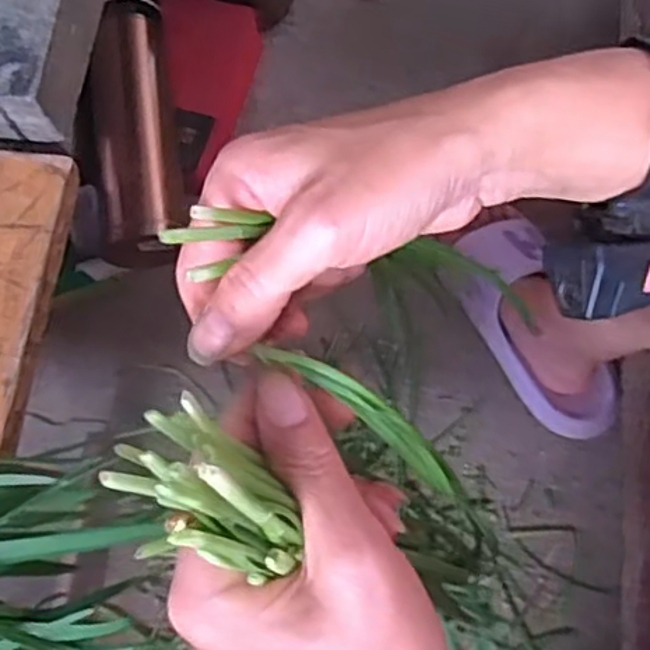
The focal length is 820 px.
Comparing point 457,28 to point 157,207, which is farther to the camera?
point 457,28

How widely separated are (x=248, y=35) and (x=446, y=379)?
1.450ft

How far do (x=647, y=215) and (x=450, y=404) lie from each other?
555 millimetres

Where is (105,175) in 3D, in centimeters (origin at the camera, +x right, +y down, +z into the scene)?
(-21.2, -14.5, 78.4)

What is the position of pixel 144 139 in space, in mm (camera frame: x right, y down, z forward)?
(-179, -185, 800)

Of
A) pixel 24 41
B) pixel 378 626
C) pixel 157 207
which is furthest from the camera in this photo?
pixel 157 207

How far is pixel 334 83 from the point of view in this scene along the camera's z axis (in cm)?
95.4

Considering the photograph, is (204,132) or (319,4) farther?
(319,4)

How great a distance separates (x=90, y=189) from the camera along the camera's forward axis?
81.3 cm

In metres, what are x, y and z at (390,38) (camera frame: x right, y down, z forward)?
(0.080, -0.347, 0.968)

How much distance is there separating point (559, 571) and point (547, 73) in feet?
2.10

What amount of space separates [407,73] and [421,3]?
0.10 metres

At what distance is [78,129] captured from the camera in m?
0.78

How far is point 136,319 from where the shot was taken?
0.85 meters

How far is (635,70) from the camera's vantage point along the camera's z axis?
273 mm

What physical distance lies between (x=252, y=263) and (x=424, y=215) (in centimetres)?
5.7

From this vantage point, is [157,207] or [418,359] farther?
[418,359]

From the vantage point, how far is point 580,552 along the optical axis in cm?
80.5

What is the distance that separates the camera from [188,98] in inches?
34.02

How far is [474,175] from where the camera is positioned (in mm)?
272

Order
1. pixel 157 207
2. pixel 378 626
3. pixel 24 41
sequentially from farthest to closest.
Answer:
1. pixel 157 207
2. pixel 24 41
3. pixel 378 626

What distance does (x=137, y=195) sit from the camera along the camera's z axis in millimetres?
771

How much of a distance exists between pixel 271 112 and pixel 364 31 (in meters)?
0.16
